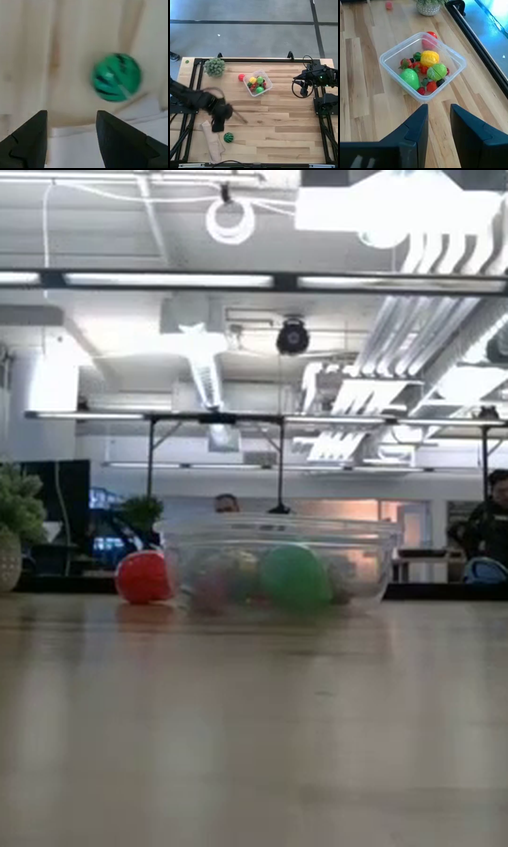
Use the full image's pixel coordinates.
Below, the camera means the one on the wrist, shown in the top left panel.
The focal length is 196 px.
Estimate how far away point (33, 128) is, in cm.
8.0
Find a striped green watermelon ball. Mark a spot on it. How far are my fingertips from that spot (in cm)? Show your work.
Where the fingertips would meet: at (76, 120), depth: about 11.0 cm
Striped green watermelon ball: at (117, 76), depth: about 21.9 cm
Forward = object depth - fingertip depth = 21.9 - 11.0 = 10.9 cm
Right of the fingertips: about 5.6 cm
Down from the fingertips: about -3.0 cm
Total distance = sqrt(forward^2 + right^2 + down^2) = sqrt(10.9^2 + 5.6^2 + (-3.0)^2) = 12.6 cm
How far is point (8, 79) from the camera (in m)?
0.252
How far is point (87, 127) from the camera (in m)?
0.287
